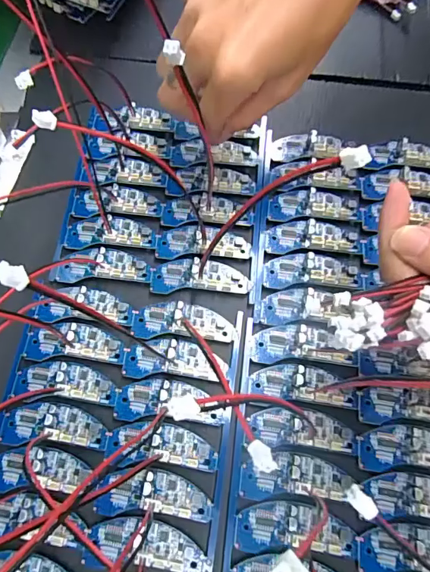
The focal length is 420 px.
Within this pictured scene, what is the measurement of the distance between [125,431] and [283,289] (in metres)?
0.14

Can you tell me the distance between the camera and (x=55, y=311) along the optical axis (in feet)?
0.88

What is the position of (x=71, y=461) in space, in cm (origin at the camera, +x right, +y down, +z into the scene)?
(-8.5, 10.4, 23.1)

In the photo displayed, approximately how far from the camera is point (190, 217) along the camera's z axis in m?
0.30

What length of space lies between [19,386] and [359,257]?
0.788 ft

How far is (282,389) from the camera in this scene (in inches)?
10.29

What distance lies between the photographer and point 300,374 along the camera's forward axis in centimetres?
26.2

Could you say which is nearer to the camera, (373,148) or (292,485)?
(292,485)

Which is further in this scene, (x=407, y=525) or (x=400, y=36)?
(x=400, y=36)

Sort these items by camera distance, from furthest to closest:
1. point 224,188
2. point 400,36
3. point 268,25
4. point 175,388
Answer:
point 400,36
point 224,188
point 175,388
point 268,25

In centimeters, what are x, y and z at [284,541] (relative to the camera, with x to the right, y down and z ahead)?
(3.4, 13.8, 22.6)

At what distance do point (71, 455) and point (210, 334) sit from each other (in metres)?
0.11

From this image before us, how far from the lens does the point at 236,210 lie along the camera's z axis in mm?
310

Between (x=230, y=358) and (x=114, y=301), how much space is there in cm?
8.4

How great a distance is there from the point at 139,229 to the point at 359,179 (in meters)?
0.16

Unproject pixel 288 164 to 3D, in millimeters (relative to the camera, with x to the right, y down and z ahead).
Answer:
(50, -88, 333)

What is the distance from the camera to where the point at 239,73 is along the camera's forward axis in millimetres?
232

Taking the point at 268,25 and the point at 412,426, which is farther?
the point at 412,426

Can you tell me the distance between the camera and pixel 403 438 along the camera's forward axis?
25.6 centimetres

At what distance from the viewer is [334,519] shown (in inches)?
9.27

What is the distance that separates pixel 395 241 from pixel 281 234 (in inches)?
3.68

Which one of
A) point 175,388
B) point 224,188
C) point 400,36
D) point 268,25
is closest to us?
point 268,25

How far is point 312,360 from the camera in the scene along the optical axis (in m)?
0.27
